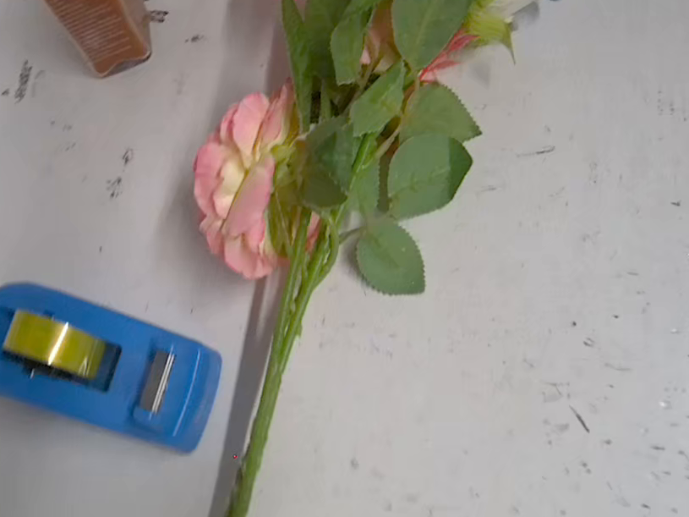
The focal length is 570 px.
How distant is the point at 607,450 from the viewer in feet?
0.822

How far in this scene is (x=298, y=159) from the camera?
0.838ft

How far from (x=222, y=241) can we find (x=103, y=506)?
0.141m

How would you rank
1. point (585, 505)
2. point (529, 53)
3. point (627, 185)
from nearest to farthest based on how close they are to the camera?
point (585, 505), point (627, 185), point (529, 53)

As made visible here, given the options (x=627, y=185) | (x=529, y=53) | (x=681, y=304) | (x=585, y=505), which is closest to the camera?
(x=585, y=505)

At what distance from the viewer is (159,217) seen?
1.061 ft

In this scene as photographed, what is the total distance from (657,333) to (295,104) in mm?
179

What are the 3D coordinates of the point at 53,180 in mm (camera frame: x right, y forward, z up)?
(-187, 345, 47)

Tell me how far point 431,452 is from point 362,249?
0.307 feet

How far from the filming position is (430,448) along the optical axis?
0.847 ft

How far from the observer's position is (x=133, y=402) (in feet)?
0.826

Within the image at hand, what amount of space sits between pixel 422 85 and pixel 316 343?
0.125 meters

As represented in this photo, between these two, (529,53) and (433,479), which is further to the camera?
(529,53)

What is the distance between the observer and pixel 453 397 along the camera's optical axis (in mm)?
266

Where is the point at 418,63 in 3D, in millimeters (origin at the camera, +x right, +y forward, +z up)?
(31, 281, 81)

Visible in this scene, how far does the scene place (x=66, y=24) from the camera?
326 mm

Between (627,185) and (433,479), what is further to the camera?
(627,185)

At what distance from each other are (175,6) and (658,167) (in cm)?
29.3

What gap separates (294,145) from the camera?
257mm

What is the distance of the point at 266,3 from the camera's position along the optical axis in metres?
0.370

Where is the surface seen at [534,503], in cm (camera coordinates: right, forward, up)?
(7.7, 24.6, -9.6)

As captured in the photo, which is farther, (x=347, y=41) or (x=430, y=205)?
(x=430, y=205)

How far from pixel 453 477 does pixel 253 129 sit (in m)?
0.165
